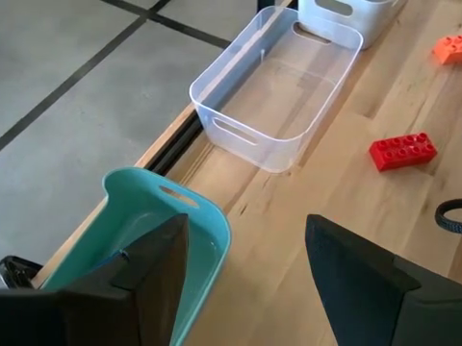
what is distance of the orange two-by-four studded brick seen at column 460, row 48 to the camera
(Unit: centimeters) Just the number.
43.2
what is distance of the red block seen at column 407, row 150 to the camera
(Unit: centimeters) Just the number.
36.2
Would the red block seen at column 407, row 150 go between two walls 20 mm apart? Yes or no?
no
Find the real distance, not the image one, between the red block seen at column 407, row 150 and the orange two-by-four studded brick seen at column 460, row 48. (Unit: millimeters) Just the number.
202
